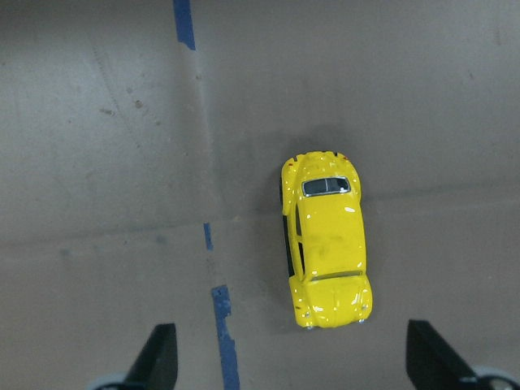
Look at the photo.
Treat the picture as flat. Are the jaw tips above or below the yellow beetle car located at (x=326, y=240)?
Below.
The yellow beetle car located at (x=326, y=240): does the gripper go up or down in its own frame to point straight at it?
Up.
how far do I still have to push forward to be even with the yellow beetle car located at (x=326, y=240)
Roughly 0.046 metres.
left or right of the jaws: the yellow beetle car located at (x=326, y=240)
Right.
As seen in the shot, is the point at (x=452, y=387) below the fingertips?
Yes.
